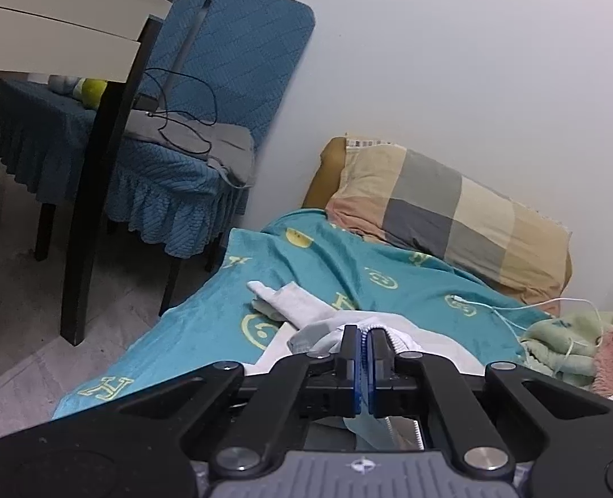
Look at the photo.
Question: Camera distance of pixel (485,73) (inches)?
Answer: 45.6 in

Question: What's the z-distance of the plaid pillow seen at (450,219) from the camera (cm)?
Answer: 101.6 cm

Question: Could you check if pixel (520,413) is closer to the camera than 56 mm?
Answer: no

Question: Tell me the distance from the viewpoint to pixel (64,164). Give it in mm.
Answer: 933 mm

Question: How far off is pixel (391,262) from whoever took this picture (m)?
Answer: 0.893 m

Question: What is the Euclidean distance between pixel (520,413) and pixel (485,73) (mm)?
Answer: 1331 mm

